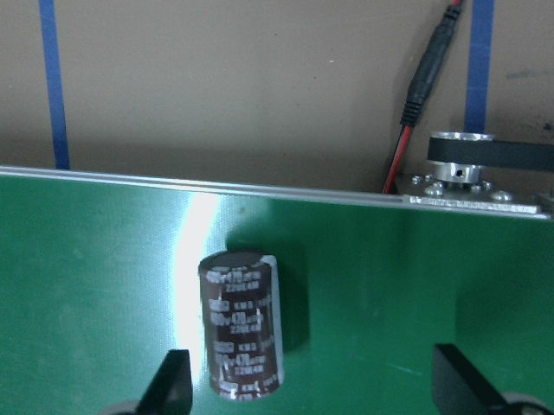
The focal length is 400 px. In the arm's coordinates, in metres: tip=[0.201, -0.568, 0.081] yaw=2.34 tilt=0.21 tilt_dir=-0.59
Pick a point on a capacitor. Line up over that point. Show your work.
Capacitor: at (239, 281)
Going straight down, the gripper lands at: (313, 341)
Offset right in the picture ≈ -0.024 m
Offset up in the picture ≈ 0.033 m
Picture right, in the arm's axes = (cos(yaw), sin(yaw)) = (cos(2.34), sin(2.34)) = (-0.696, 0.718)
Picture up, in the arm's axes = (-sin(yaw), cos(yaw)) = (-0.718, -0.696)
Move = offset right × picture right + offset up × picture up = -0.024 × (-0.696, 0.718) + 0.033 × (-0.718, -0.696) = (-0.007, -0.040) m
New position = tip + move = (0.201, -0.568) + (-0.007, -0.040) = (0.194, -0.608) m
Length of the move = √((-0.007)² + (-0.040)²) = 0.041 m
Lined up to begin with (within 0.02 m)? 0.041 ≥ 0.02, so no
